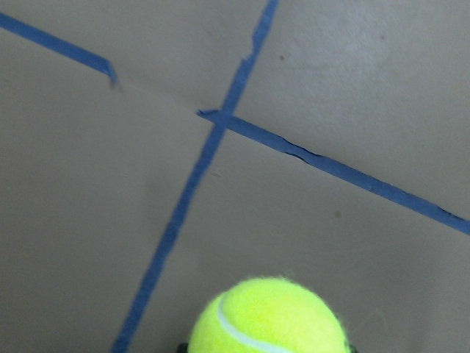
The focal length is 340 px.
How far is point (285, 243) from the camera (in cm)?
23.2
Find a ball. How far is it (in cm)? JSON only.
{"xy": [269, 315], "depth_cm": 14.7}
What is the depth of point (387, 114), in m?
0.238
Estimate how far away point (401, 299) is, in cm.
22.9
